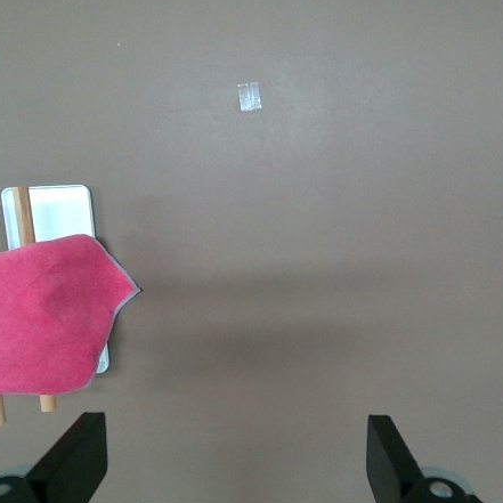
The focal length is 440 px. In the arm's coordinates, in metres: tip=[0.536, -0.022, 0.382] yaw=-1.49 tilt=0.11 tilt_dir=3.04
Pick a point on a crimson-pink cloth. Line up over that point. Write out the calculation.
Crimson-pink cloth: pixel (41, 302)
Going straight down, the gripper lands at: (264, 245)
Gap right in the image ≈ -0.227 m
Gap up in the image ≈ -0.037 m
Image right, in the arm's axes = (cos(yaw), sin(yaw)) = (cos(-1.49), sin(-1.49)) = (0.081, -0.997)
Image up, in the arm's axes = (-sin(yaw), cos(yaw)) = (0.997, 0.081)
Move = gap right × image right + gap up × image up = -0.227 × (0.081, -0.997) + (-0.037) × (0.997, 0.081) = (-0.055, 0.223) m
Goal = tip + move = (0.536, -0.022) + (-0.055, 0.223) = (0.481, 0.201) m
Length of the move = √((-0.055)² + 0.223²) = 0.230 m
Already lined up (within 0.02 m)? 0.230 ≥ 0.02, so no
